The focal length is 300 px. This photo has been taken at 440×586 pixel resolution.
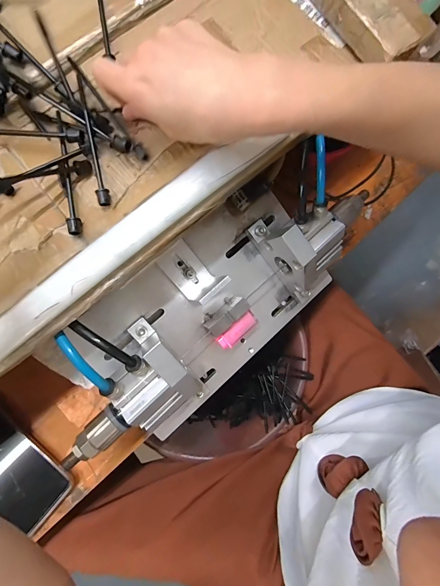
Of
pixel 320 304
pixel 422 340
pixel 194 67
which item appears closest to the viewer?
pixel 194 67

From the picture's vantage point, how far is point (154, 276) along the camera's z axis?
1.048 feet

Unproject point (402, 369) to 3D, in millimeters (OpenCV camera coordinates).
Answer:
(290, 122, 480)

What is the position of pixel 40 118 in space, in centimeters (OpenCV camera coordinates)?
(-14.9, -14.5, 25.1)

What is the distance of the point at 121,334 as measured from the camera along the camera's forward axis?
31.6 centimetres

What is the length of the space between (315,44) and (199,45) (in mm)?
163

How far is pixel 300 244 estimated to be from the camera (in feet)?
0.953

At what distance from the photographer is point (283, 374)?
1.775 ft

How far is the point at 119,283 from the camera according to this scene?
242mm

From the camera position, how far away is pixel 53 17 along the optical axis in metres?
0.256

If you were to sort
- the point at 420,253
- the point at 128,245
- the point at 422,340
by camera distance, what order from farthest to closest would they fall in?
the point at 420,253, the point at 422,340, the point at 128,245

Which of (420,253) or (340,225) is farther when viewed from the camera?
(420,253)

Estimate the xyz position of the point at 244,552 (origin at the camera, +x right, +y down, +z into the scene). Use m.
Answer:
(0.033, 0.345, 0.401)

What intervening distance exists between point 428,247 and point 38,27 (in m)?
1.482

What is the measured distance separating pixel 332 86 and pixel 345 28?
0.145 meters

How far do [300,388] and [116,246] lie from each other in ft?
1.410

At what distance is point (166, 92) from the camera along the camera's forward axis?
0.193 metres

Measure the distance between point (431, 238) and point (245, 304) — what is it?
1.288m

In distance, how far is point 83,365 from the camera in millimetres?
236

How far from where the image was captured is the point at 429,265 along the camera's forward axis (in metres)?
1.235

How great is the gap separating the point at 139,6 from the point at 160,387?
1.114ft

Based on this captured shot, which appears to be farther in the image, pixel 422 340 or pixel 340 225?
pixel 422 340
